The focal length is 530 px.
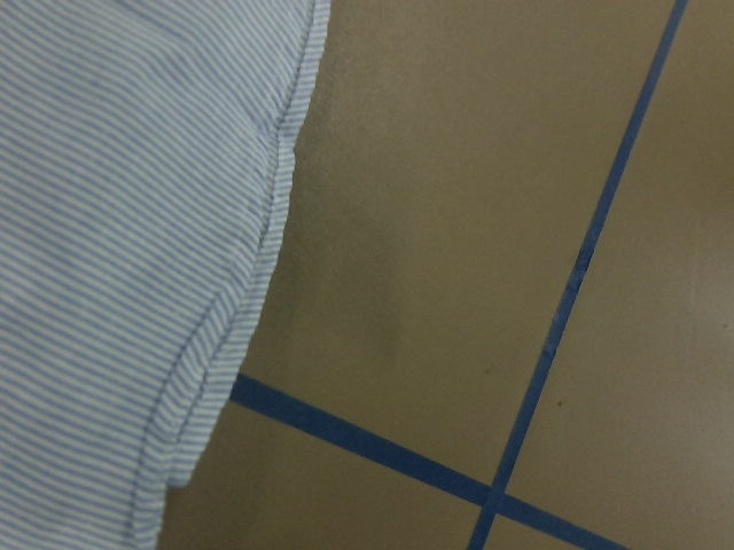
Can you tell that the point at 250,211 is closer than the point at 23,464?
No

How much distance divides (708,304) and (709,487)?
121 mm

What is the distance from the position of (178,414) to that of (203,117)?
92mm

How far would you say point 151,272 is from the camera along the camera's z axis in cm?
15.7

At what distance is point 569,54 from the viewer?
0.269m

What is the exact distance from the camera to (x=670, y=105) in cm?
31.8

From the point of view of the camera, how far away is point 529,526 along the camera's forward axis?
0.260 m

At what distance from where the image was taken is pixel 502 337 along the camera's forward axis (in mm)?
249

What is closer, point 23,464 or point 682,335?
point 23,464

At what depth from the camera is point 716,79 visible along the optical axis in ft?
1.133

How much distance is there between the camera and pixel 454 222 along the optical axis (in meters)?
0.230

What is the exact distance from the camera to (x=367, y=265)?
0.206 meters

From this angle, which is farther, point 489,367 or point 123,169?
point 489,367

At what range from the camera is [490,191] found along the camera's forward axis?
24.1cm

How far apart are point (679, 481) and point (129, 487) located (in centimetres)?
32.3

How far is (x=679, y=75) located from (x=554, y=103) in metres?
0.119

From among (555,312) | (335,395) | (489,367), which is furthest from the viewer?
(555,312)

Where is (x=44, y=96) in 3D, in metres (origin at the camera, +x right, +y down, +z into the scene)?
(-0.090, -0.049, 0.147)

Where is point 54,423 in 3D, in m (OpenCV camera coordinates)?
(-0.084, 0.040, 0.142)

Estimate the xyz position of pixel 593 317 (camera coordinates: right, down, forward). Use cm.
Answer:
(12.0, 2.4, 28.3)

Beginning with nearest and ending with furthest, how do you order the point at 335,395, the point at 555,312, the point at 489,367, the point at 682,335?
the point at 335,395
the point at 489,367
the point at 555,312
the point at 682,335

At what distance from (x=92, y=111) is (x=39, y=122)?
0.014 meters
